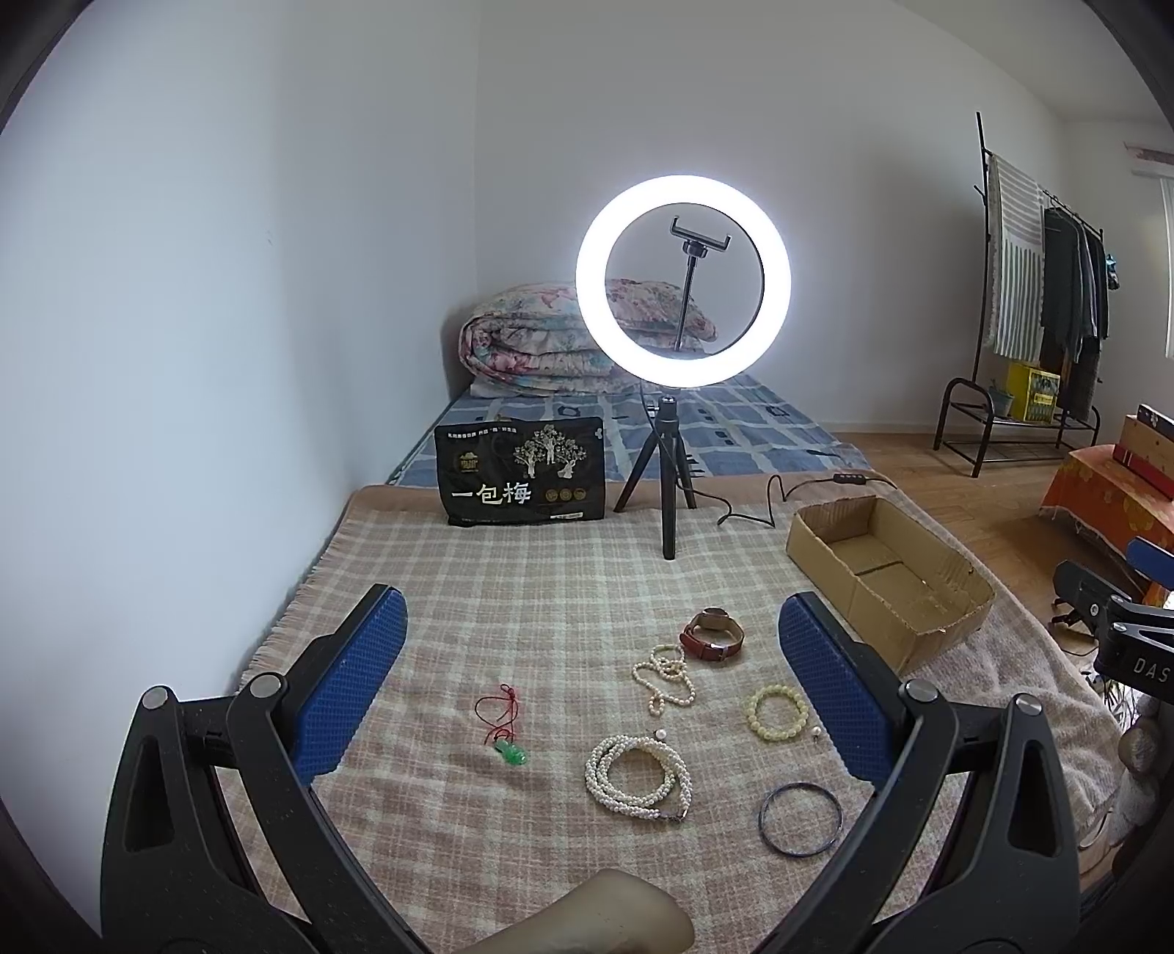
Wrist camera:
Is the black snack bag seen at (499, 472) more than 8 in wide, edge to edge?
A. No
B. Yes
A
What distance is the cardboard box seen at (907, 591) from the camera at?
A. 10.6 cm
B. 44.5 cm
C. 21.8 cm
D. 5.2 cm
B
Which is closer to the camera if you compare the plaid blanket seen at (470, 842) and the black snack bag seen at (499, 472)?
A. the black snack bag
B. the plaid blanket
B
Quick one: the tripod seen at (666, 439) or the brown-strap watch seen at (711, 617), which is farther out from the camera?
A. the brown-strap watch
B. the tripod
B
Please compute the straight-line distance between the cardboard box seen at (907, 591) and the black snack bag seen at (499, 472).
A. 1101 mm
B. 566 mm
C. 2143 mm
B
